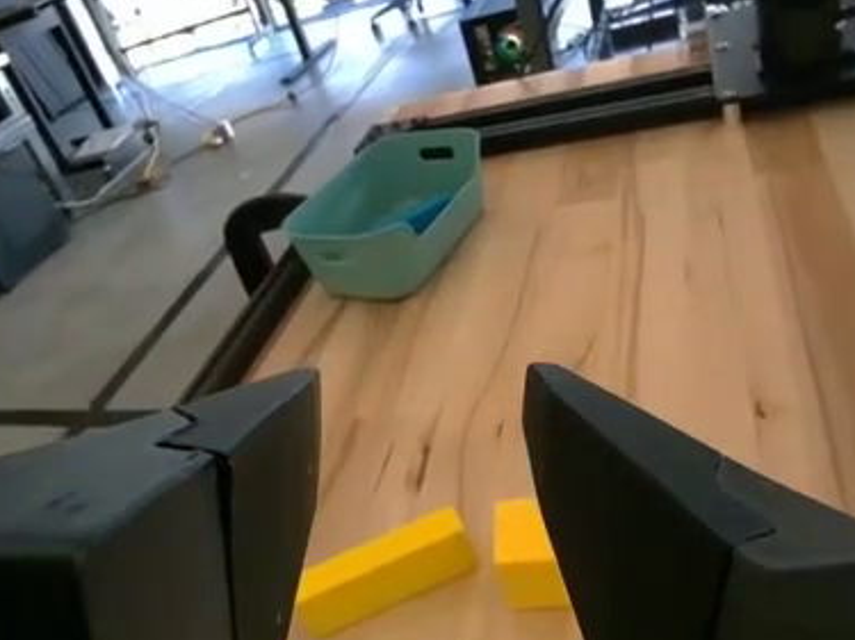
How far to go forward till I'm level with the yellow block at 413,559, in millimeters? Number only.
146
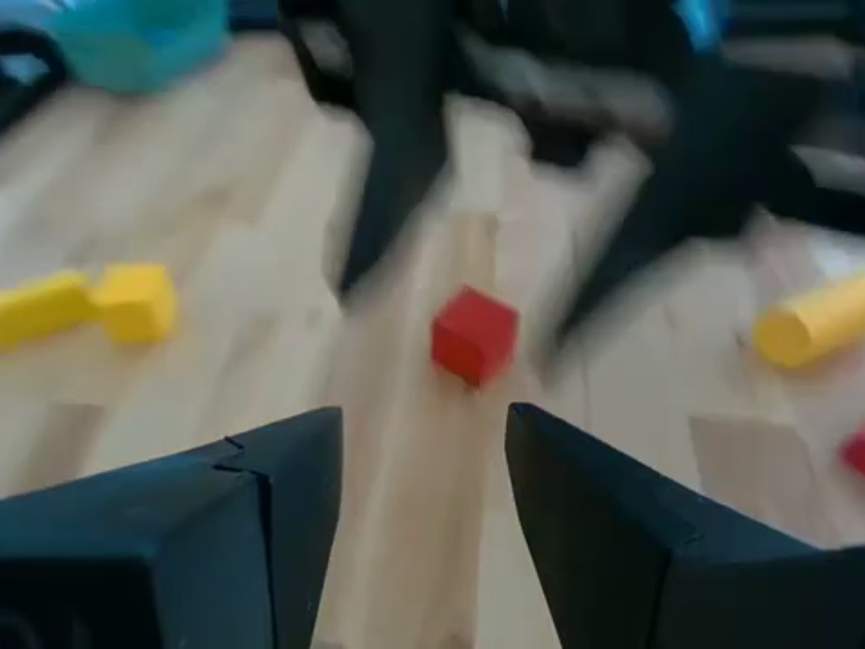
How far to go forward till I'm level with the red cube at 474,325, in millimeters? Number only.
156
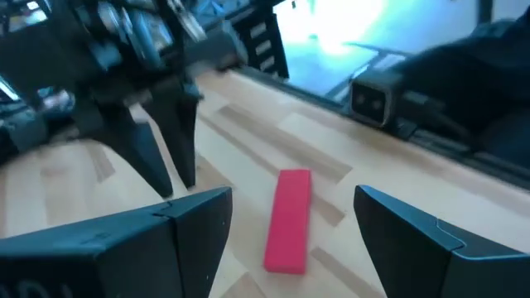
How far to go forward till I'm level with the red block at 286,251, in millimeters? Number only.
64
